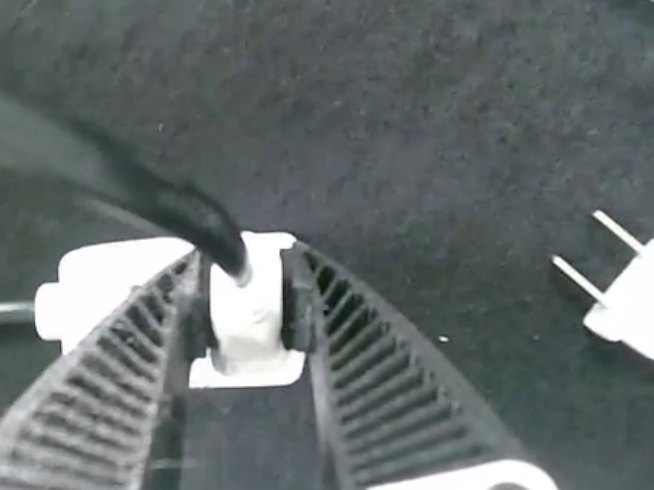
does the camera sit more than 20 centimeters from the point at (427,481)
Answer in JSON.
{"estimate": false}
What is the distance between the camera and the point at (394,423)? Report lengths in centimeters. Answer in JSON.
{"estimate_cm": 9.3}
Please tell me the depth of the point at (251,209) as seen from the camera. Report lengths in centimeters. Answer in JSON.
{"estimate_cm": 16.4}
